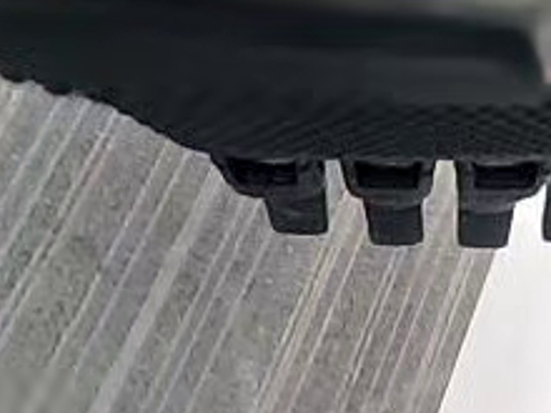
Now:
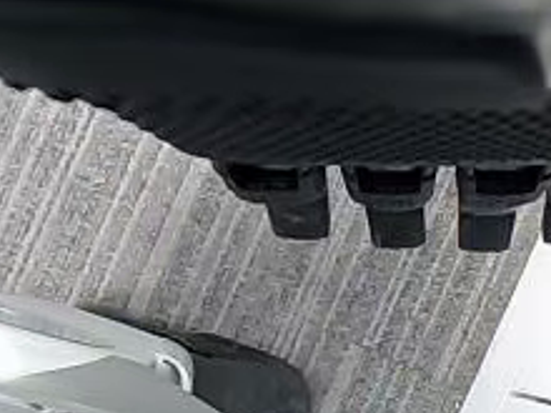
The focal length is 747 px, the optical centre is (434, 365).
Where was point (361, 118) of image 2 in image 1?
on the gripper
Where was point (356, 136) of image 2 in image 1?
on the gripper
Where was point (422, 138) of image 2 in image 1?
on the gripper
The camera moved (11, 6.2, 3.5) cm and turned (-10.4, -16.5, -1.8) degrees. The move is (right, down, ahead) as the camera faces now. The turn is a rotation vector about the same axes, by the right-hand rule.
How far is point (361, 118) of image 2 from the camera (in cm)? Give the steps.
In image 1: it moves with the camera, so can't triangulate
Depth by eye ~ 6.4 cm
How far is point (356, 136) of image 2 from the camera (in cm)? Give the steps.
In image 1: it moves with the camera, so can't triangulate
Depth by eye ~ 7.0 cm
